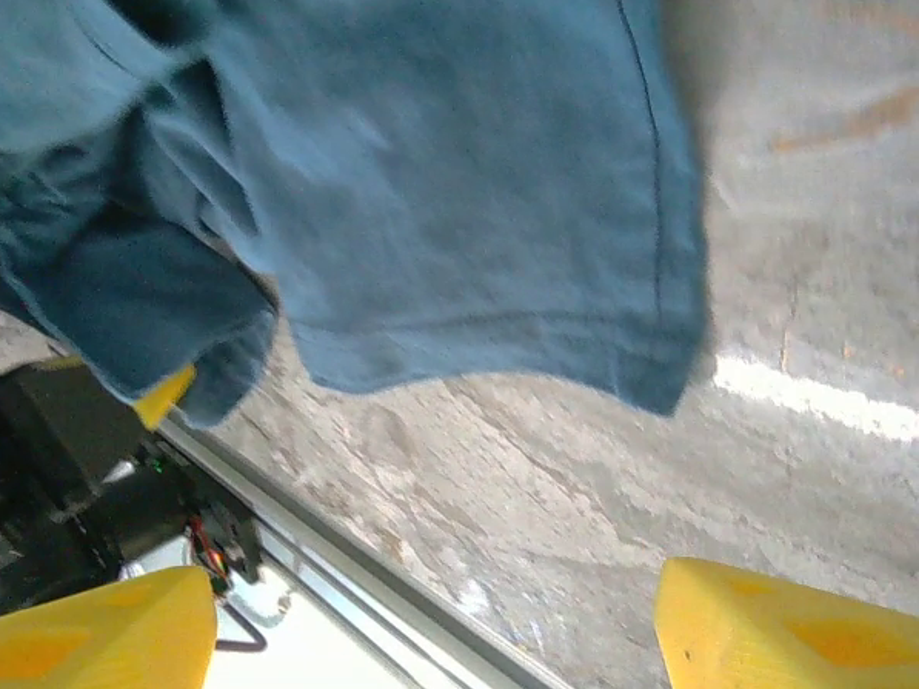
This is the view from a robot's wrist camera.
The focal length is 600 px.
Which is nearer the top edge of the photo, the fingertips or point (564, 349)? point (564, 349)
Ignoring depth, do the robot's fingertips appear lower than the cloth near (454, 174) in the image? yes
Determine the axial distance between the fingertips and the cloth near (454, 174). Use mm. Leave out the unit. 77
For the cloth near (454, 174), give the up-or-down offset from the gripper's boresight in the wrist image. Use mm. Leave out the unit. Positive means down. -52
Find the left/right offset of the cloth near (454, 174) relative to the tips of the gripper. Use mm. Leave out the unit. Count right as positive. 5
